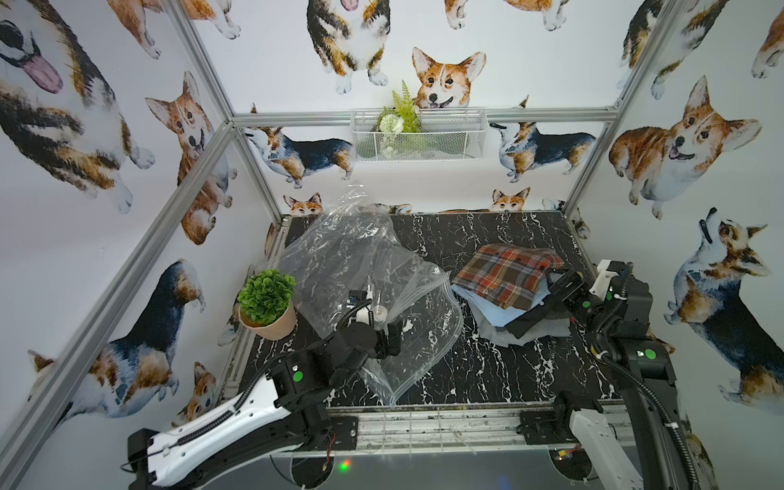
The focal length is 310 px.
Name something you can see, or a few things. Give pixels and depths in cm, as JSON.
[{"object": "artificial fern with white flower", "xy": [403, 117], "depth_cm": 83.3}, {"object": "aluminium frame post", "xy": [658, 29], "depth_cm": 78.5}, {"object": "green plant in beige pot", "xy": [267, 309], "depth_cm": 82.5}]
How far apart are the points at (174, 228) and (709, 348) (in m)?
1.233
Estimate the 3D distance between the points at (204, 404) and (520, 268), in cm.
93.9
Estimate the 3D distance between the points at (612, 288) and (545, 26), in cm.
69.0
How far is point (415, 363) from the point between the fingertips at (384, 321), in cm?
22.5
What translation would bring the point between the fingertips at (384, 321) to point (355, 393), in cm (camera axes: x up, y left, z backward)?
-21.8, 8.6, -9.3
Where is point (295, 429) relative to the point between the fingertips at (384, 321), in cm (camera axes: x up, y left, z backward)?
-19.2, 17.1, 10.5
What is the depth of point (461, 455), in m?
0.734
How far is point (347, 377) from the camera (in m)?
0.537
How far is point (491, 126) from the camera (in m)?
0.996
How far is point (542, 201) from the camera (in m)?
1.261
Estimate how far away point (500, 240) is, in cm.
115.9
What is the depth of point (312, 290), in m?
1.020
